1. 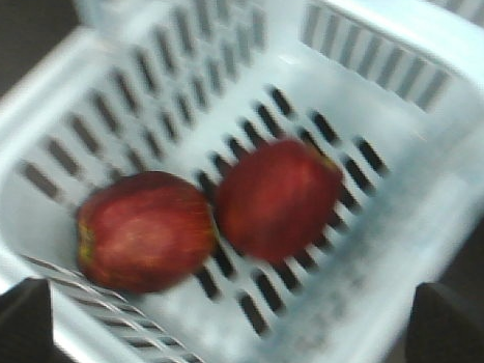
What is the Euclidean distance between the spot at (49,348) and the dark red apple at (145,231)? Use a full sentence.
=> The direct distance between the spot at (49,348) and the dark red apple at (145,231) works out to 174 mm.
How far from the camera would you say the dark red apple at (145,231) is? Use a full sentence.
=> The distance between the camera and the dark red apple at (145,231) comes out to 284 mm.
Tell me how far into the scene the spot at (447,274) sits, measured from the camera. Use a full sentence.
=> From the lens, the spot at (447,274) is about 359 mm away.
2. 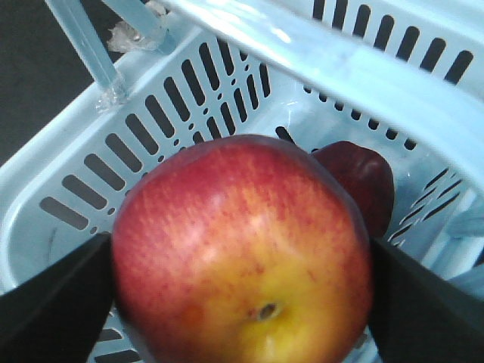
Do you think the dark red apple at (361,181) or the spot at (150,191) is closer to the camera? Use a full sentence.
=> In the comparison between the dark red apple at (361,181) and the spot at (150,191), the closer to the camera is the spot at (150,191).
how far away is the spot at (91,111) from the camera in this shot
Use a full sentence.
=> The distance between the camera and the spot at (91,111) comes out to 201 mm.
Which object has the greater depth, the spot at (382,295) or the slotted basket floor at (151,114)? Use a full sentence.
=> Of the spot at (382,295) and the slotted basket floor at (151,114), the one farther from the camera is the slotted basket floor at (151,114).
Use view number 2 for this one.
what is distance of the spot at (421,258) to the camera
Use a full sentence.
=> Measured from the camera, the spot at (421,258) is 165 mm away.
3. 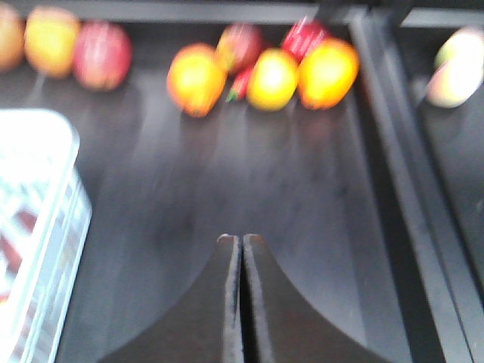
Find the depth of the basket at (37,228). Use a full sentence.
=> The z-distance from the camera to the basket at (37,228) is 336 mm.
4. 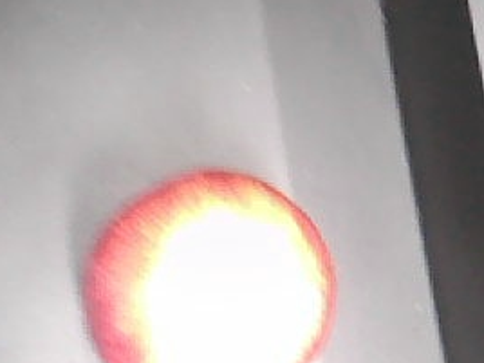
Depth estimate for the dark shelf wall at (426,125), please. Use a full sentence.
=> The distance between the camera and the dark shelf wall at (426,125) comes out to 310 mm.
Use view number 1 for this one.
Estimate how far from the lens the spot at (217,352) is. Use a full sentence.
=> The distance from the camera to the spot at (217,352) is 318 mm.
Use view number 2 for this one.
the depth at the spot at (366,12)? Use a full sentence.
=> The spot at (366,12) is at a depth of 243 mm.
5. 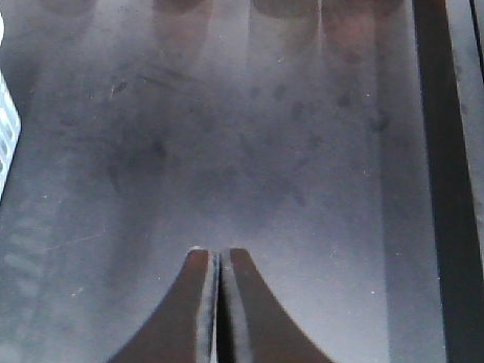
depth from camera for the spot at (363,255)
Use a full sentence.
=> From the lens, the spot at (363,255) is about 457 mm away.
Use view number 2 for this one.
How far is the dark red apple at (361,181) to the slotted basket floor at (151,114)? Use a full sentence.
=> The dark red apple at (361,181) and the slotted basket floor at (151,114) sit about 141 mm from each other.
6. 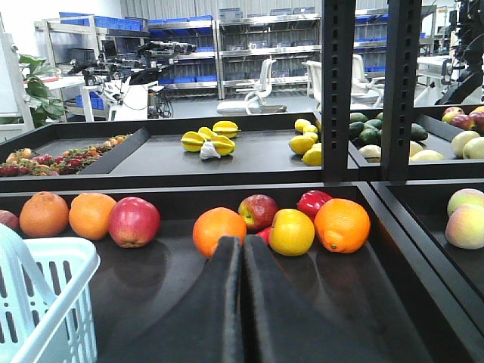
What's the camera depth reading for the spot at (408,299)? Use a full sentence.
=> The distance between the lens and the spot at (408,299) is 505 mm.
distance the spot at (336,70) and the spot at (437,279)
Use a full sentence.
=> The vector from the spot at (336,70) to the spot at (437,279) has a length of 425 mm.
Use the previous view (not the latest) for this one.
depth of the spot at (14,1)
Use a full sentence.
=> The camera is separated from the spot at (14,1) by 557 mm.
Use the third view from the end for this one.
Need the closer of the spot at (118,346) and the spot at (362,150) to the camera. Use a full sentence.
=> Of the two, the spot at (118,346) and the spot at (362,150), the one nearest the camera is the spot at (118,346).
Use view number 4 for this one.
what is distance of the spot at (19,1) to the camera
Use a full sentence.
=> As far as I can tell, the spot at (19,1) is 309 mm from the camera.
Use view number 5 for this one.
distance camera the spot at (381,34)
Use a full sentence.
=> In camera coordinates, the spot at (381,34) has a depth of 571 mm.
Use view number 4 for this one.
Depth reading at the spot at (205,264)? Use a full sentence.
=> The spot at (205,264) is at a depth of 256 mm.
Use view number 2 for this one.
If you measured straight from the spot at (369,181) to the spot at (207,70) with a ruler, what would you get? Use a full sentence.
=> The 3D distance between the spot at (369,181) and the spot at (207,70) comes to 128 mm.
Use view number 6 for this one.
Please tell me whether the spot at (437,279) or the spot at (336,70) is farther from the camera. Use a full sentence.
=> Seen from the camera, of the spot at (437,279) and the spot at (336,70) the further one is the spot at (336,70).
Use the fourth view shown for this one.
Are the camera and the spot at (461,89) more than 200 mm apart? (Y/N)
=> Y
